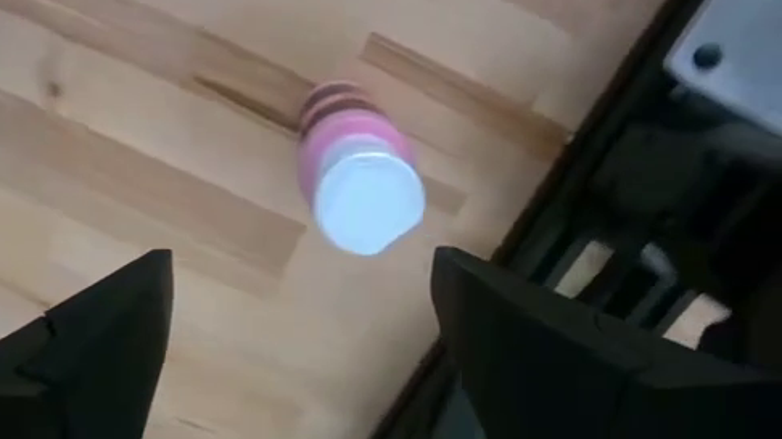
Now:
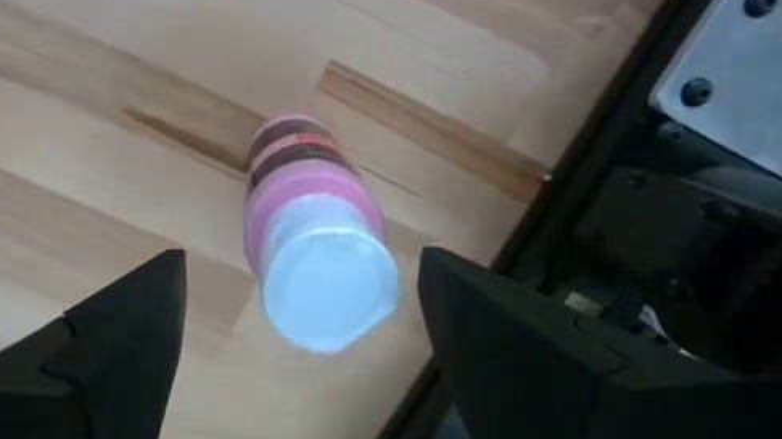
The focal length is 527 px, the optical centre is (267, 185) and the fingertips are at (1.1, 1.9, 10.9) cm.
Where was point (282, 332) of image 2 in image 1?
[334, 240]
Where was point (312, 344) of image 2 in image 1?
[355, 246]
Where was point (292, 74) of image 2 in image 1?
[338, 46]
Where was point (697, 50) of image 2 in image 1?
[708, 18]
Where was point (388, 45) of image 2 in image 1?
[424, 19]
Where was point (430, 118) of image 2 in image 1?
[462, 83]
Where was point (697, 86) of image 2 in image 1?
[709, 51]
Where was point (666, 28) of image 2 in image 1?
out of view
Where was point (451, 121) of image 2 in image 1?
[481, 87]
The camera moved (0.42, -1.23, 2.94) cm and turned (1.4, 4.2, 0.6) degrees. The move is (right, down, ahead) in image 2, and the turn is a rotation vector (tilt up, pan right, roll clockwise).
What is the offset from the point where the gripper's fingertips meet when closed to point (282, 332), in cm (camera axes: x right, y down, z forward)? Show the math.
In image 1: (334, 240)
Lens distortion: small
Without the rotation = (334, 240) rotated by (-1.4, -4.2, -0.6) degrees = (296, 252)
Parallax in y = 252 - 332 = -80 px
Pixels from centre = 252 - 185 = 67 px
Depth = (focal length × move down - pixels from centre × move ahead) / parallax = (527 × (-1.23) - 67 × 2.94) / (-80) = (-648.21 - 196.98) / (-80) = -845.19 / (-80) = 10.6 cm
Right of the camera = (x - centre x) × depth / focal length = (282 - 267) × 10.6 / 527 = 0.3 cm
Down from the camera = (y - centre y) × depth / focal length = (332 - 185) × 10.6 / 527 = 3.0 cm
Offset = (right, down, depth) - fingertips = (0.3, 3.0, 10.6) - (1.1, 1.9, 10.9) = (-0.8, 1.1, -0.3) cm
Is that point where the fingertips would close? yes
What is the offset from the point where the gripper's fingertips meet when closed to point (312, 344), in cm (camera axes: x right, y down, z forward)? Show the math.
In image 1: (355, 246)
Lens distortion: small
Without the rotation = (355, 246) rotated by (-1.4, -4.2, -0.6) degrees = (317, 258)
Parallax in y = 258 - 344 = -86 px
Pixels from centre = 258 - 185 = 73 px
Depth = (focal length × move down - pixels from centre × move ahead) / parallax = (527 × (-1.23) - 73 × 2.94) / (-86) = (-648.21 - 214.62) / (-86) = -862.83 / (-86) = 10.0 cm
Right of the camera = (x - centre x) × depth / focal length = (312 - 267) × 10.0 / 527 = 0.9 cm
Down from the camera = (y - centre y) × depth / focal length = (344 - 185) × 10.0 / 527 = 3.0 cm
Offset = (right, down, depth) - fingertips = (0.9, 3.0, 10.0) - (1.1, 1.9, 10.9) = (-0.2, 1.1, -0.9) cm
Is that point where the fingertips would close? yes
